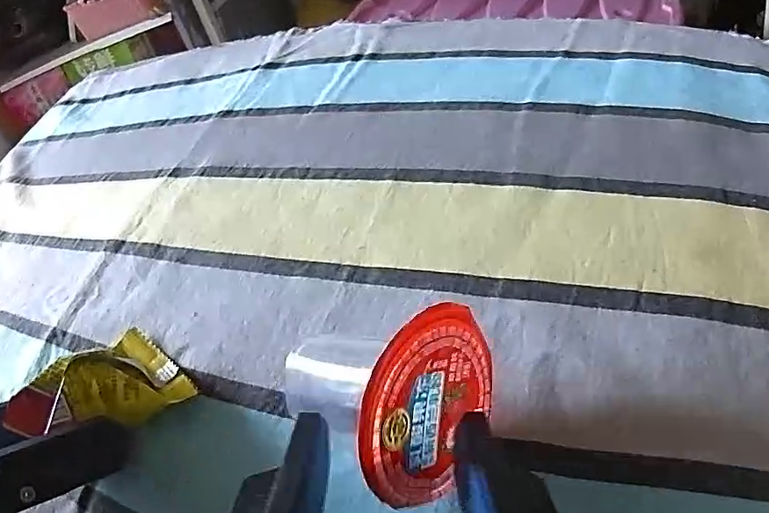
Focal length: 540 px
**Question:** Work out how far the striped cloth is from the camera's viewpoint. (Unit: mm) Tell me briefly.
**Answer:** It's 164 millimeters away.

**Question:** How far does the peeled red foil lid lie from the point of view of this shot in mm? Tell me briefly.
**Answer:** I'd estimate 112 millimeters.

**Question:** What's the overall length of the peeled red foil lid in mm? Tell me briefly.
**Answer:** 45 millimeters end to end.

